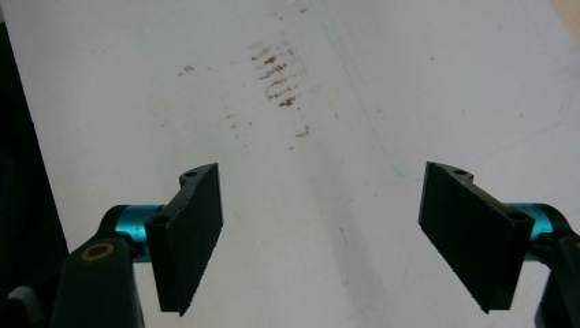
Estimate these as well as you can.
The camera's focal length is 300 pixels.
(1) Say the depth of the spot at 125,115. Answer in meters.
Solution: 0.286 m.
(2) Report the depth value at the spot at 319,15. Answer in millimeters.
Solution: 288 mm.
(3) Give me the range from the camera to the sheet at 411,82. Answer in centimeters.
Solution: 27.3 cm.
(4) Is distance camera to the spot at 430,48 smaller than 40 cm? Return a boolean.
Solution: True
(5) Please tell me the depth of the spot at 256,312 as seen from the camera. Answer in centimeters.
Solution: 25.4 cm.
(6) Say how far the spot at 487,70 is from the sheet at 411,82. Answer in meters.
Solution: 0.071 m.
